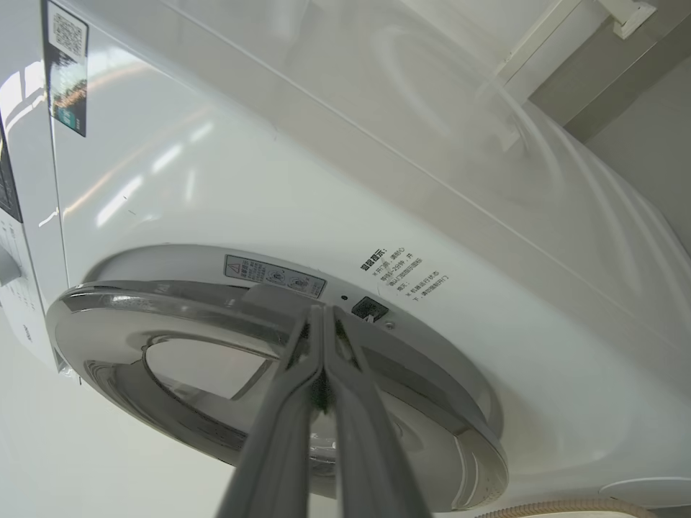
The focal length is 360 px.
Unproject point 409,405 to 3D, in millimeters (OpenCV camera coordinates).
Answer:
(37, 84, 208)

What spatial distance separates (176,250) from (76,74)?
11.8cm

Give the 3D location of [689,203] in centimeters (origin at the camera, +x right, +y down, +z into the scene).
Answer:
(54.1, -8.8, 58.1)

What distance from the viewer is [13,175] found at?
0.751ft

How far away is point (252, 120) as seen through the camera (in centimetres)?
16.8

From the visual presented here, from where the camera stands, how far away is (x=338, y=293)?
0.238m

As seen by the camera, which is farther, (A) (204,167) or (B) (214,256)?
(B) (214,256)

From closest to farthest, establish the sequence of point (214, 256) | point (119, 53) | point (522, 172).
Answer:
point (119, 53) → point (214, 256) → point (522, 172)

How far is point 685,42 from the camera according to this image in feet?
2.226

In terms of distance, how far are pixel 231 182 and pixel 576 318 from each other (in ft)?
0.702

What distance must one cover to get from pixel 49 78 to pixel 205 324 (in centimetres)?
15.8

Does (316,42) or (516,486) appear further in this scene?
(516,486)

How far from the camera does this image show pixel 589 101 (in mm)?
823

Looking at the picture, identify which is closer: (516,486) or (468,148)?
(468,148)

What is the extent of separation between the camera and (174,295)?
198 mm

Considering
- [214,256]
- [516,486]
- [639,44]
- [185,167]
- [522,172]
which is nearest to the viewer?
[185,167]

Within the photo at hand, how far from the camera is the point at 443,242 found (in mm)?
194

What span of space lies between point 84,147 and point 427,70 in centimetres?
28.7

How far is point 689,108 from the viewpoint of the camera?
0.657 meters

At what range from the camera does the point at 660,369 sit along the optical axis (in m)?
0.235

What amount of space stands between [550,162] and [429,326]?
0.786ft

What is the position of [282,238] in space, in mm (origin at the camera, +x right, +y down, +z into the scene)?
(-39, -13, 215)

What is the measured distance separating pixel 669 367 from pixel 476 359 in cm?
12.4
